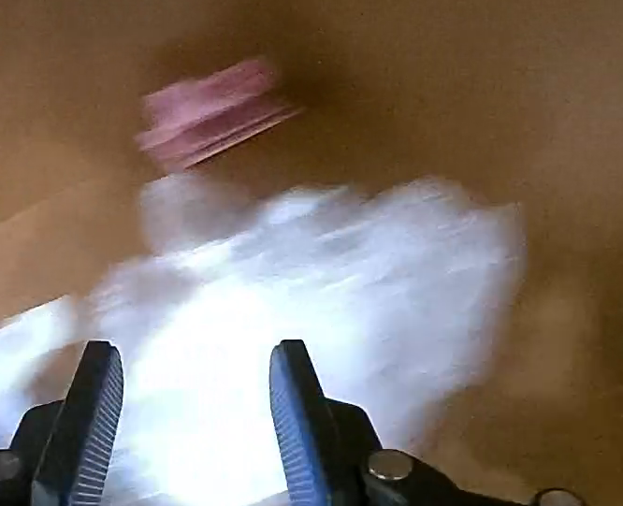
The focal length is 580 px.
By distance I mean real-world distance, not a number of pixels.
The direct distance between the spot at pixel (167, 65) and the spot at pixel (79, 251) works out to 13.1 cm.
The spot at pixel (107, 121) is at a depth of 34.8 cm.
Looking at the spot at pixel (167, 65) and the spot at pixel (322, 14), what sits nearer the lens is the spot at pixel (322, 14).
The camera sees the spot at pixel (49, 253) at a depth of 31.1 cm.
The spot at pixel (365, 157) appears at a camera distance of 28.7 cm.
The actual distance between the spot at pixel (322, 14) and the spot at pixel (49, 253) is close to 20.9 cm.
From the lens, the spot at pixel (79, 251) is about 30.5 cm away.
